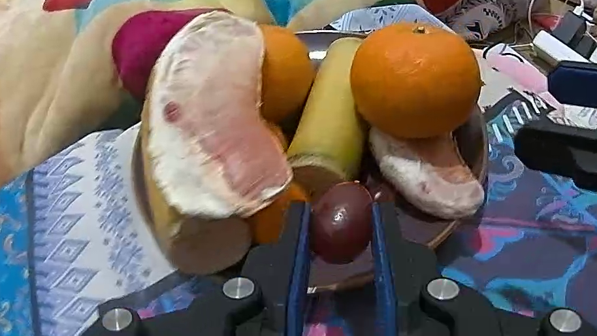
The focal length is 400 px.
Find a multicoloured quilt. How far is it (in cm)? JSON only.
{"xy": [25, 53], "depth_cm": 35.8}
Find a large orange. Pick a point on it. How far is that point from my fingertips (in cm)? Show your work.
Where the fingertips would meet: pixel (343, 214), depth ~ 13.1 cm
Large orange: pixel (413, 74), depth ~ 16.9 cm
Ahead = object depth - fingertip depth = 16.9 - 13.1 = 3.8 cm
Right of the fingertips ~ 3.0 cm
Down from the fingertips ~ -5.0 cm
Total distance = sqrt(ahead**2 + right**2 + down**2) = sqrt(3.8**2 + 3.0**2 + (-5.0)**2) = 7.0 cm
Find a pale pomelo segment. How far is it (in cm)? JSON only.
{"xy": [428, 171], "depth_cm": 17.4}
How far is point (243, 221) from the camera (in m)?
0.147
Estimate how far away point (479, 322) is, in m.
0.066
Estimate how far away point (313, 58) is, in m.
0.271
